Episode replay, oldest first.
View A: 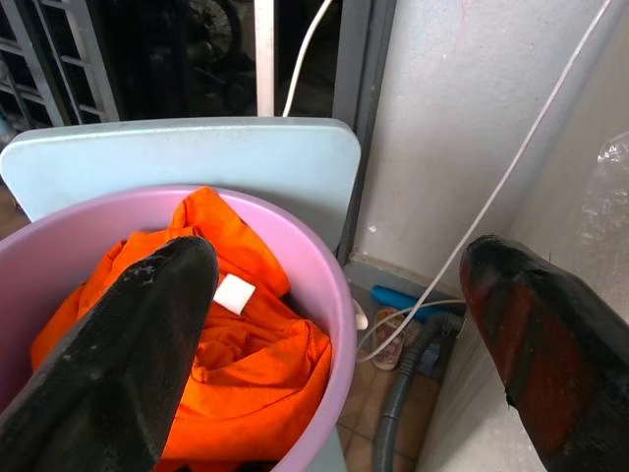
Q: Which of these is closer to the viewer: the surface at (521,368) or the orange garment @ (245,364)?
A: The surface at (521,368) is nearer the lens.
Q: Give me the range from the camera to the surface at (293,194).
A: 19 inches from the camera.
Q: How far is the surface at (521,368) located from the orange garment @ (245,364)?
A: My estimate is 10 inches.
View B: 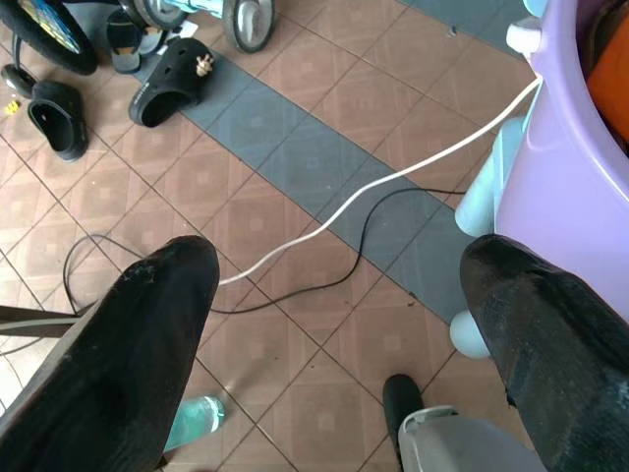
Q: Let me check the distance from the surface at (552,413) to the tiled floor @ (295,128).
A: 38 inches
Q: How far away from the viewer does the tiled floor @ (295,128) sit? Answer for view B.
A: Its depth is about 39 inches.
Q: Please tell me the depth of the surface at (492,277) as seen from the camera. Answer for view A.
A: The depth is 3 inches.
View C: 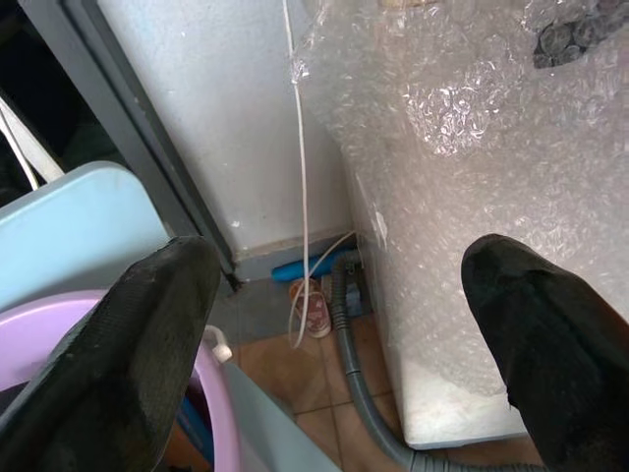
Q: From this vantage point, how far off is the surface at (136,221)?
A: Around 17 inches.
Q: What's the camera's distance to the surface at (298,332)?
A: Roughly 38 inches from the viewpoint.
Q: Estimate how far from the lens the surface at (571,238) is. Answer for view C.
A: Roughly 9 inches from the viewpoint.
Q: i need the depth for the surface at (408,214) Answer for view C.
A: Somewhere near 10 inches.
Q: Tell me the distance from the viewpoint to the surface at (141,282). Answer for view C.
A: About 3 inches from the camera.
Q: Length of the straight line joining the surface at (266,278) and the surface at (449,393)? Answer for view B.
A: Roughly 17 inches.
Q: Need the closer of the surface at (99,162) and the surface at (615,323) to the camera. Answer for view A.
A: The surface at (615,323), by the look of it.
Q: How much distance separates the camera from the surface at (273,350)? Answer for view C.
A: Its depth is about 38 inches.
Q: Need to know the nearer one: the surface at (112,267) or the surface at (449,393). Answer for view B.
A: I'd say the surface at (449,393).
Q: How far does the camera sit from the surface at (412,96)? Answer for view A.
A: Somewhere near 31 inches.
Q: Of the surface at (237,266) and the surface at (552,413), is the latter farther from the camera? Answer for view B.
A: Nope
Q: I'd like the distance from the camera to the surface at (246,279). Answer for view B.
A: Roughly 35 inches.
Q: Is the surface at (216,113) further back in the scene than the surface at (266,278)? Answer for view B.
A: Yep
